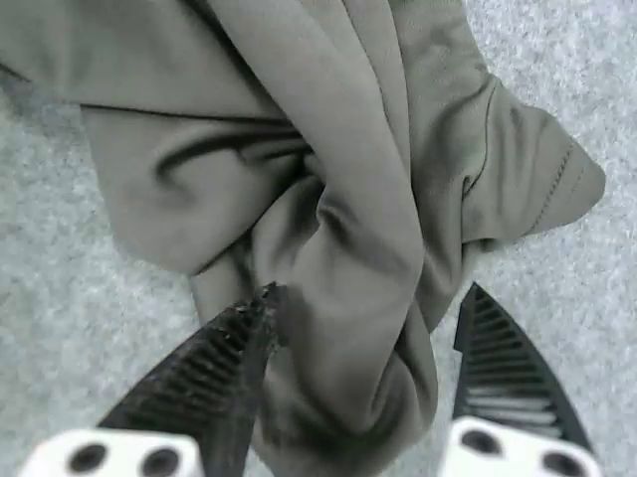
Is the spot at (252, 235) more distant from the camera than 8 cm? Yep.
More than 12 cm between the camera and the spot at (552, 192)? Yep.
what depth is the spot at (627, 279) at Around 20.5 cm.
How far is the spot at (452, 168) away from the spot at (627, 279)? Around 10.2 cm.
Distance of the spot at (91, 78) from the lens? Around 15.6 cm.
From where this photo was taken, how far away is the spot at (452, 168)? Around 17.9 cm.
